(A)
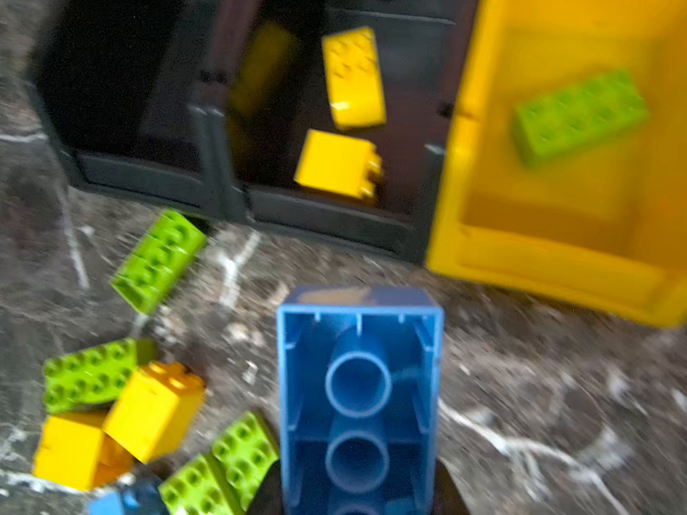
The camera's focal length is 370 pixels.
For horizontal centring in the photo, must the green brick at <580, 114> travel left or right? left
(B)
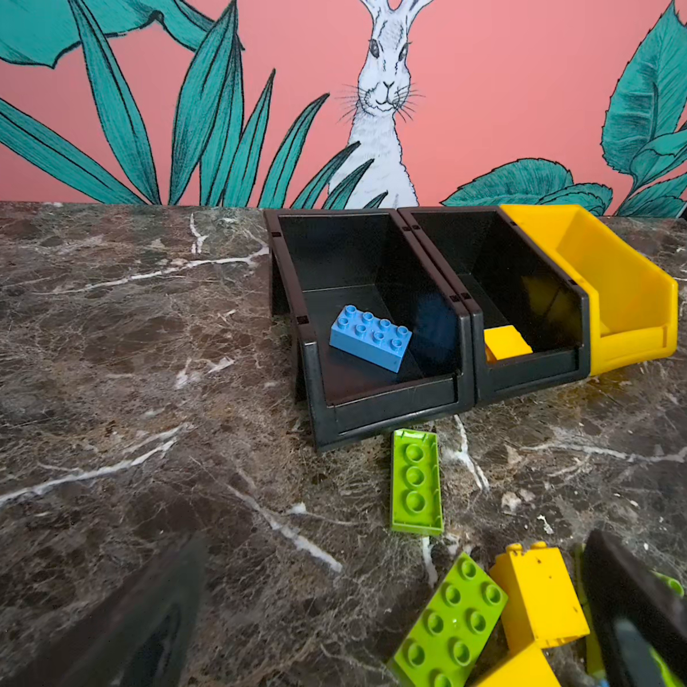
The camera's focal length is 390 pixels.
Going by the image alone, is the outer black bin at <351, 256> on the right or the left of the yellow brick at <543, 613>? left
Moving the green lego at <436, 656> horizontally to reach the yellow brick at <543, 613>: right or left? right
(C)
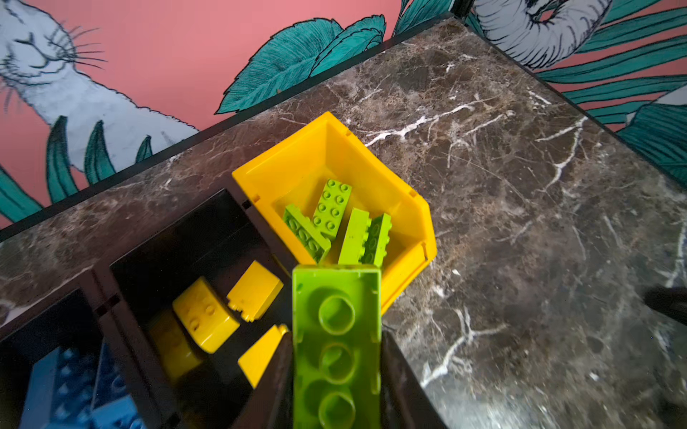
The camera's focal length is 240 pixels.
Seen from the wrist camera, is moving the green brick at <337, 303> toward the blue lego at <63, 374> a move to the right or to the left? left
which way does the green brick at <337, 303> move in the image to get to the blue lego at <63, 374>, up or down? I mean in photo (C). down
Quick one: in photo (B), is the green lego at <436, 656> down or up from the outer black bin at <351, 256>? down
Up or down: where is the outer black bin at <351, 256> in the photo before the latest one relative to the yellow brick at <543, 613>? up
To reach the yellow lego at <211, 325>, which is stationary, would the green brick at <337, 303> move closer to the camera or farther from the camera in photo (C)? farther
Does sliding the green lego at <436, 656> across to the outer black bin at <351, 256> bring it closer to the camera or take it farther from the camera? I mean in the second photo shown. farther
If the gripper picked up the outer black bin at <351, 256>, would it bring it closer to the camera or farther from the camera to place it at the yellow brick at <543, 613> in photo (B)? closer
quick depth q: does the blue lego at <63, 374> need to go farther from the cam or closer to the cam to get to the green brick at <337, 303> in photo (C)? closer
